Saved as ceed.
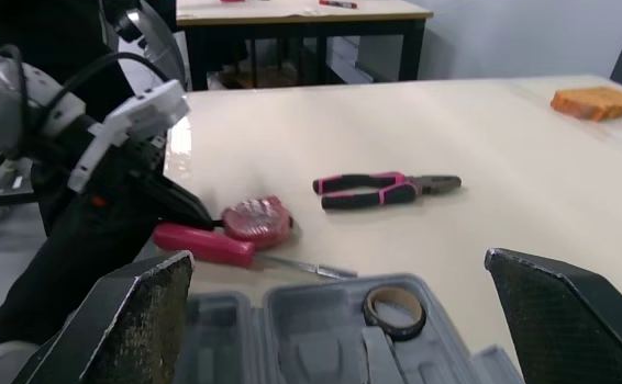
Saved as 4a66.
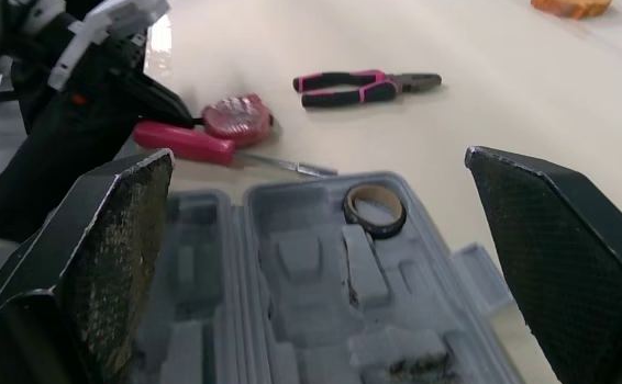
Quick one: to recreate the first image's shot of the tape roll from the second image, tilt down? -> no
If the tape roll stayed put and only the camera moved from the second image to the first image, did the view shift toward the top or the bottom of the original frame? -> the top
